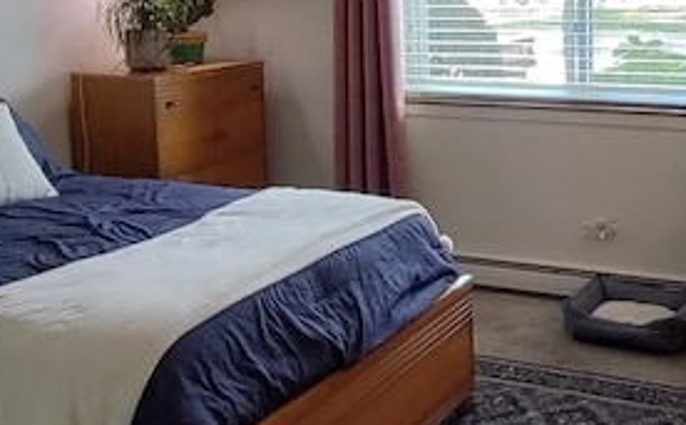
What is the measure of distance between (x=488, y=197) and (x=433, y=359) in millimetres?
1568

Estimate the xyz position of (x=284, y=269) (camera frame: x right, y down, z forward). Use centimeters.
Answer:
(-15, 15, 274)

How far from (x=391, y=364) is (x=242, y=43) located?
8.50 ft

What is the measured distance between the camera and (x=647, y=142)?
4183 millimetres

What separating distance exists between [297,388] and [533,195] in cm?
222

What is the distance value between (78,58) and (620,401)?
2780mm

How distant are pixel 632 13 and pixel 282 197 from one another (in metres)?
1.75

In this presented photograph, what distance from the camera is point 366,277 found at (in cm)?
293

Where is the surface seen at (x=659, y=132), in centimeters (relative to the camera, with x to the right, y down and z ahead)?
(133, -33, 414)

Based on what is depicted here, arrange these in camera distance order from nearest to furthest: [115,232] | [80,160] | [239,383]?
[239,383] < [115,232] < [80,160]

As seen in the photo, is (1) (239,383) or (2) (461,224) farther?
(2) (461,224)

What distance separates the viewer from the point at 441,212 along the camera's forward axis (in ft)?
15.7

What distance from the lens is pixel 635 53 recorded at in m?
4.18

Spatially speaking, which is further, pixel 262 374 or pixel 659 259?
pixel 659 259

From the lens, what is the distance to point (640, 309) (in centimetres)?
407

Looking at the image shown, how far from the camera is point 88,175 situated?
447 centimetres

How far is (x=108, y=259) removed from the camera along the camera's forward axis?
290cm

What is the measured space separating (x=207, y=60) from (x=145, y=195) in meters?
1.63

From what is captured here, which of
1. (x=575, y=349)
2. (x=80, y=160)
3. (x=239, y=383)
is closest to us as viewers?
(x=239, y=383)

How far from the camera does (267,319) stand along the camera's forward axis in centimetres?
257

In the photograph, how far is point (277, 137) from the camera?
5.17 metres

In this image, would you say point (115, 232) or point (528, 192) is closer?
point (115, 232)

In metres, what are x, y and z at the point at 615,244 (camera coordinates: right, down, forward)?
(1.19, 0.14, 4.38)
